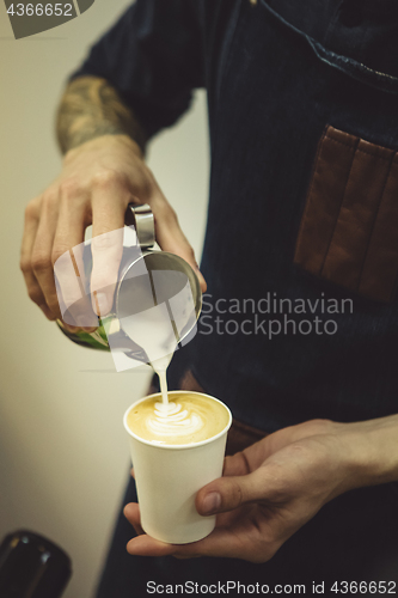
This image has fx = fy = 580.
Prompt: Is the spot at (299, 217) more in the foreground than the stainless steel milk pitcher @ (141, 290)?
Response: No.

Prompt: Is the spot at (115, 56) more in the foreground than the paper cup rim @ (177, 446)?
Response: No.

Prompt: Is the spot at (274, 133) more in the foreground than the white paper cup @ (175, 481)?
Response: No.

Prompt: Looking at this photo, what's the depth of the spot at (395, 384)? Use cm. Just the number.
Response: 52.7

